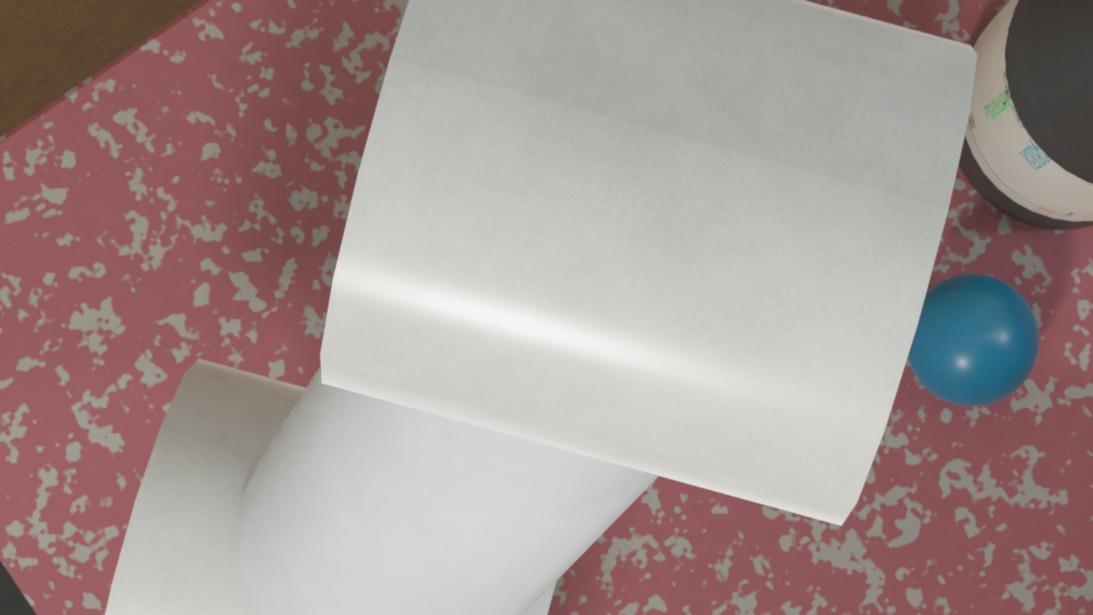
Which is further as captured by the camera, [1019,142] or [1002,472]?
[1002,472]

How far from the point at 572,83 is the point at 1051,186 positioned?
362mm

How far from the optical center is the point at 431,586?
0.805m

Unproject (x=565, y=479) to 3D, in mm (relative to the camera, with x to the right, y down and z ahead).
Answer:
(4, 38, 733)

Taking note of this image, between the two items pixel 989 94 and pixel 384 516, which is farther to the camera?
pixel 989 94

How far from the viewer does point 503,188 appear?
650 mm

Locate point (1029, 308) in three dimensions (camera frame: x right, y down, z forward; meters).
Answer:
(0.154, 0.000, 1.063)

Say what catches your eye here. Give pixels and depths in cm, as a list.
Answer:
- ball (973, 340): 104.9 cm

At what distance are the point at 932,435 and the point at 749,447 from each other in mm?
429

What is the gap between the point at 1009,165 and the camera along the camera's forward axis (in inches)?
39.59

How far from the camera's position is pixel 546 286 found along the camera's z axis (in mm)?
655

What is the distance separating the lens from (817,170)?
651 millimetres

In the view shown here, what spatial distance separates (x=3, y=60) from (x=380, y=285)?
968mm

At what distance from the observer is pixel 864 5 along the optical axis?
1.097 metres

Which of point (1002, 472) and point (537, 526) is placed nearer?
point (537, 526)

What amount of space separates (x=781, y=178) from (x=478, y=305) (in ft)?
0.213

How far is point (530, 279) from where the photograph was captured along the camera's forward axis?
25.77 inches

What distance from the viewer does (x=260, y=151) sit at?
1.097 meters
